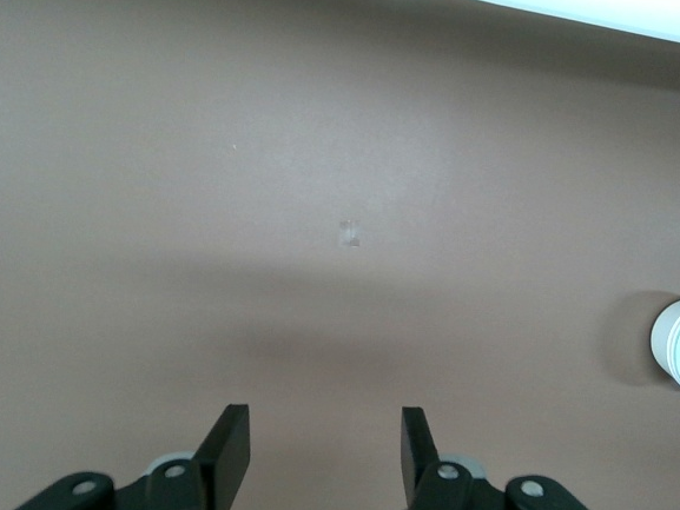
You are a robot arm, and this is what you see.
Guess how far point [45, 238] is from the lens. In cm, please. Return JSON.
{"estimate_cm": 52.1}
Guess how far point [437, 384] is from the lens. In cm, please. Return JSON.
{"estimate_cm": 54.3}
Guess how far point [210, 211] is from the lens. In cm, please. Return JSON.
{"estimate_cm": 52.1}
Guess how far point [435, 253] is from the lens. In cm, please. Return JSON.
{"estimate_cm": 53.0}
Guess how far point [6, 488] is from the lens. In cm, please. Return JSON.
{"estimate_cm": 54.4}
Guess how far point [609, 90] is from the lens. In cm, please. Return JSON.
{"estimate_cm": 51.8}
